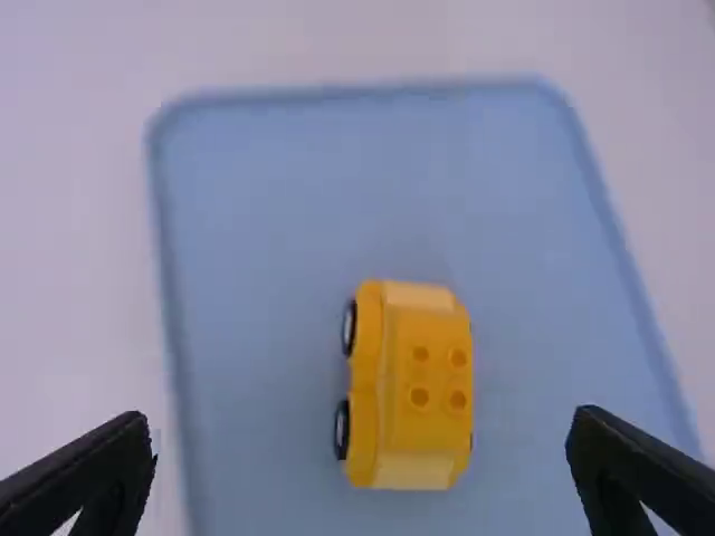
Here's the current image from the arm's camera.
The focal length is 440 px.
[request] gripper-frame offset to the dark-edged wheel at (341, 434)? [inches]
[reply] 0.4 to the left; 3.4 down; 3.2 forward
[request] Determine the axial distance between the fingertips and the yellow lego car at (403, 421). [inches] Leave out the unit.
[reply] 2.6
[request] Relative to my gripper, is the yellow lego car at (403, 421) on the left or the right?
[reply] right
